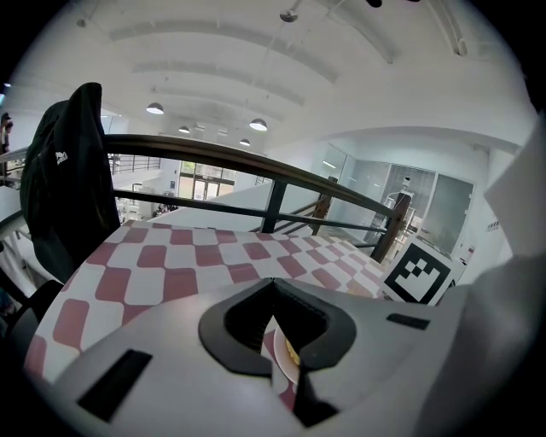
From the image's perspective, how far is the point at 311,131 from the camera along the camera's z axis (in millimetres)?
2927

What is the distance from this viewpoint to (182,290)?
0.619ft

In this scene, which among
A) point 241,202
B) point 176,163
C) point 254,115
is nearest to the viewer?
point 241,202

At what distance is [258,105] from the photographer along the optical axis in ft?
12.04

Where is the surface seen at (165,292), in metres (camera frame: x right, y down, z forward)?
(-0.188, 0.133, 0.170)

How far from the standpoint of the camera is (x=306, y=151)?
3293 mm

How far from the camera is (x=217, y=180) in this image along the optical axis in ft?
21.27

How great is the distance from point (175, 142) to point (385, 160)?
452.0 centimetres

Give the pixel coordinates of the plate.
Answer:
[282,355]

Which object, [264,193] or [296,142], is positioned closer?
[264,193]

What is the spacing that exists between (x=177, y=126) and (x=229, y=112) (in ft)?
8.78

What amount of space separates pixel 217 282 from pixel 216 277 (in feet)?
0.05

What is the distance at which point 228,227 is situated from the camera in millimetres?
2066

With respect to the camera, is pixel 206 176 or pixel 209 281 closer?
pixel 209 281

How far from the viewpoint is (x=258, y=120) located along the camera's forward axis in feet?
10.00

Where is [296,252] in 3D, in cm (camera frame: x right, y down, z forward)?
(8.4, 12.2, 43.3)

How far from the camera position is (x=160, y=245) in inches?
10.51

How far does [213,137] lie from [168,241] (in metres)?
6.69
